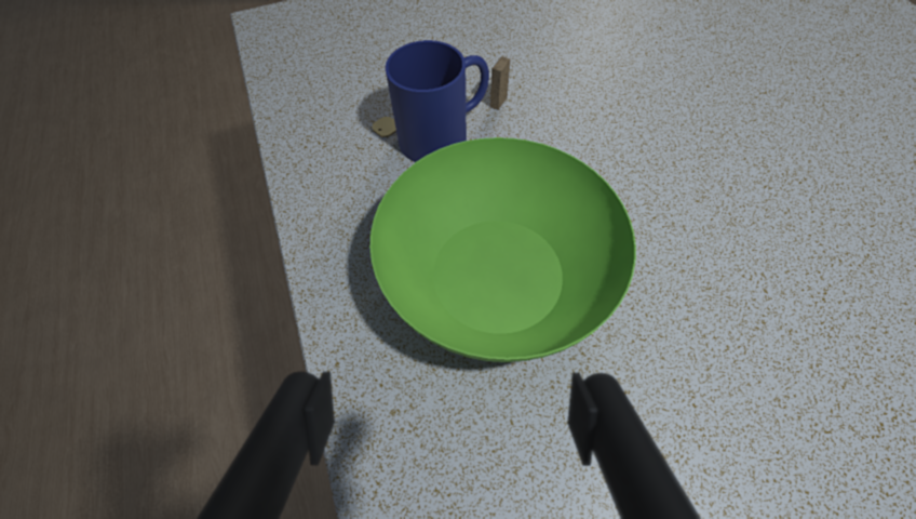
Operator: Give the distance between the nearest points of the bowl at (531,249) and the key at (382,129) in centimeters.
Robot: roughly 13 cm
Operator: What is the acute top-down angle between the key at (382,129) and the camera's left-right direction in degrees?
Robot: roughly 45°
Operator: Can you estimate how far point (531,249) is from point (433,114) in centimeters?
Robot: roughly 16 cm
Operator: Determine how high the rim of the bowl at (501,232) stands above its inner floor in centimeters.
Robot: roughly 7 cm
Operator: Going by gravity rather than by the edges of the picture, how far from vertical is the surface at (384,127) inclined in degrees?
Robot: roughly 89°
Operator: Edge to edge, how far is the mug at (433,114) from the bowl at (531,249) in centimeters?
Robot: roughly 5 cm
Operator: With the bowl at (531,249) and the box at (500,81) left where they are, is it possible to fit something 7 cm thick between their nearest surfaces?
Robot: yep
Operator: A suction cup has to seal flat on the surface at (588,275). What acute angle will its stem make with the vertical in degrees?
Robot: roughly 47°
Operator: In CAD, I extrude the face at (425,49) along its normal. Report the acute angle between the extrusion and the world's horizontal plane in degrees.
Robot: roughly 0°
